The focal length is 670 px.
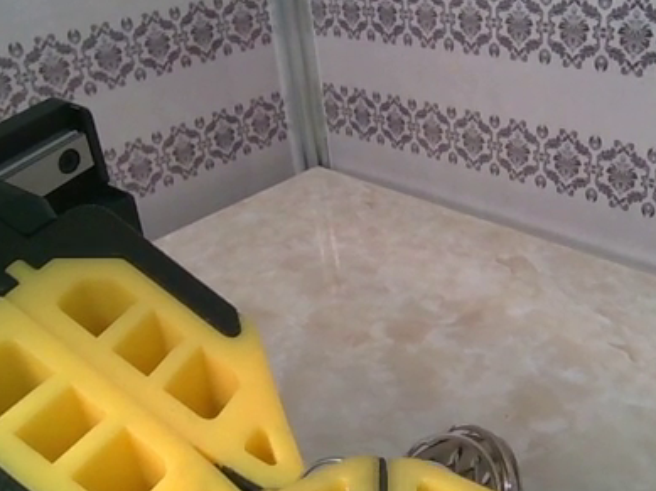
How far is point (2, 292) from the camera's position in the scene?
11.5 centimetres

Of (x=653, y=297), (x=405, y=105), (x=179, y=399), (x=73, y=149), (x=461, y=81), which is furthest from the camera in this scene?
(x=405, y=105)

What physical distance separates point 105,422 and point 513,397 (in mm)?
421

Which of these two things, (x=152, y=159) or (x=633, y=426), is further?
(x=152, y=159)

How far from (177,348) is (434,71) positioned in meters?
0.68

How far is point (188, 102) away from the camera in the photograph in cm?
82.3

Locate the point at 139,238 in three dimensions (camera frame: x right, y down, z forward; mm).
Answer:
(-36, -1, 130)

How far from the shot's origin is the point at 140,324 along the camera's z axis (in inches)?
4.68

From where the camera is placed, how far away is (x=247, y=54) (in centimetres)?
85.5

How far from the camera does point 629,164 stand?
1.988 feet

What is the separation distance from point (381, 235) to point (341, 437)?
0.975ft

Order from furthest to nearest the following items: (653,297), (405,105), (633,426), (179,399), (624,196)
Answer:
(405,105) → (624,196) → (653,297) → (633,426) → (179,399)

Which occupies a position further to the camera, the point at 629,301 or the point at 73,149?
the point at 629,301

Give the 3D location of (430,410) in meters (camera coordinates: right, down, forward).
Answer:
(0.076, 0.121, 0.483)

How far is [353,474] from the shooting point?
8.4cm

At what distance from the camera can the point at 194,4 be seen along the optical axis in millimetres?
790

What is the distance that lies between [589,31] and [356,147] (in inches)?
14.90

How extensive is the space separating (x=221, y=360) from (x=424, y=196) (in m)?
0.73

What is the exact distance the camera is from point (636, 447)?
1.388 ft

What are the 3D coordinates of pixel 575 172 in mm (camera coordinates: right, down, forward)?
(252, -74, 655)

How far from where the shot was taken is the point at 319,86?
907 mm

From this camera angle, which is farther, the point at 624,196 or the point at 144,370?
the point at 624,196

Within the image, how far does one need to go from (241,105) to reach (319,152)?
0.14 m
